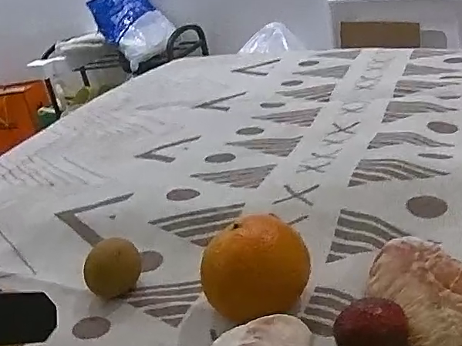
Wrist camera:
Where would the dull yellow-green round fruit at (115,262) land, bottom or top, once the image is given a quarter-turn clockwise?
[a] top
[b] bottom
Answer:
[a]
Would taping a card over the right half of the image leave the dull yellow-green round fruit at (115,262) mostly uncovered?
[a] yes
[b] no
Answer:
[a]
